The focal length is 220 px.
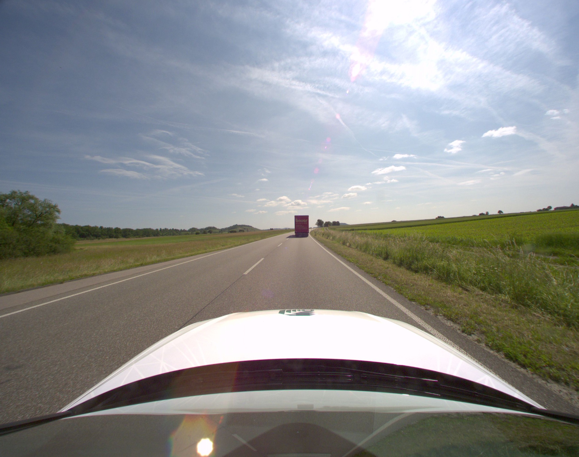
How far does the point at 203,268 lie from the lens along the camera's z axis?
8.90 meters

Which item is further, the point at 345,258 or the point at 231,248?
the point at 231,248

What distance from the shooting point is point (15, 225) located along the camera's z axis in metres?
47.0

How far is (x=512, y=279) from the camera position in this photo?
4516 mm

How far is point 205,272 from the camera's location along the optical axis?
7918 mm

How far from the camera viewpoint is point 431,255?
742 cm

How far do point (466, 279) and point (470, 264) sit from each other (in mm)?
822

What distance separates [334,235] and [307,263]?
19361mm

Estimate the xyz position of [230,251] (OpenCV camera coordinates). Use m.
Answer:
(-4.68, 1.76, 16.02)

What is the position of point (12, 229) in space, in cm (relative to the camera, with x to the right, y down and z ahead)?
(-5144, 38, 3963)

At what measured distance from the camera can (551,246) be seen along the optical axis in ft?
32.4

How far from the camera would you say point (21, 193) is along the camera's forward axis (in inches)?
1834

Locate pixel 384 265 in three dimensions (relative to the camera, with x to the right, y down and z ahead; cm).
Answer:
(363, 149, 862)

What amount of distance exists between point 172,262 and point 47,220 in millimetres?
59154

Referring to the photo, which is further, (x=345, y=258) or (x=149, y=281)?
(x=345, y=258)

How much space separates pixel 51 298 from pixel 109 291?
1084mm

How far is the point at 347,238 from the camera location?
66.1 ft

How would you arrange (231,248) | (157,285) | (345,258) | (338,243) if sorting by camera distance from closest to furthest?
(157,285), (345,258), (231,248), (338,243)

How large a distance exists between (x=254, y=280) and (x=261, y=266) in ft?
7.82

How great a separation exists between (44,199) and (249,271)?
221 ft

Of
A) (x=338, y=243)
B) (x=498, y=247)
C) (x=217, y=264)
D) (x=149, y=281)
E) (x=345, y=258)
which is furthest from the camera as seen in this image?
(x=338, y=243)

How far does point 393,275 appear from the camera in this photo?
266 inches

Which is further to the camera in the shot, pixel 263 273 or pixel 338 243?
pixel 338 243
